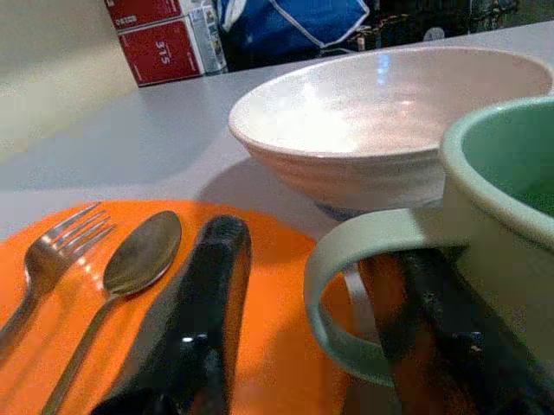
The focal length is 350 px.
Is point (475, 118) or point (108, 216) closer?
point (475, 118)

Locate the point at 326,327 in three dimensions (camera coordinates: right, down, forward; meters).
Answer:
(0.015, 0.036, 0.102)

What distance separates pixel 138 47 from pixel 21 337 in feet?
2.156

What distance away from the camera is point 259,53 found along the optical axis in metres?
0.690

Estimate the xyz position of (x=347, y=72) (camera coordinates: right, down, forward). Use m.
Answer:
(0.048, -0.090, 0.238)

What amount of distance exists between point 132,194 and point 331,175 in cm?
20.3

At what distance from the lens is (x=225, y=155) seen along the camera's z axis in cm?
30.8

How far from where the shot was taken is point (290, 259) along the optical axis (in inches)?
6.22

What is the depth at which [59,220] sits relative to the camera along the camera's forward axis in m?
0.224

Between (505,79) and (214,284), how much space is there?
17.8 centimetres

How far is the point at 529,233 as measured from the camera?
0.207 feet

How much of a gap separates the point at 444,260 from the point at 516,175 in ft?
0.208

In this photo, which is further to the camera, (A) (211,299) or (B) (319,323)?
(B) (319,323)

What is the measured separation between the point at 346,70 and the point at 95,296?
0.673ft

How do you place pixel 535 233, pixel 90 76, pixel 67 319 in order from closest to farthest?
pixel 535 233
pixel 67 319
pixel 90 76

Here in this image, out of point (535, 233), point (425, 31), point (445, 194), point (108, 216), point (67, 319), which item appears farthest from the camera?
point (425, 31)

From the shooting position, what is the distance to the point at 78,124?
1.745 feet

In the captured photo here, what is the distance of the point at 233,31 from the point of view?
2.175ft

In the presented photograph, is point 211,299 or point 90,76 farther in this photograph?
point 90,76

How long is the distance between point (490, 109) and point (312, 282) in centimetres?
7.7

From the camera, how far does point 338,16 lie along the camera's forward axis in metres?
0.630

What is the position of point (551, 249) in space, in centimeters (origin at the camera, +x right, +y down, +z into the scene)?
(4.9, 0.8, 6.2)

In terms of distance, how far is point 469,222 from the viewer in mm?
76
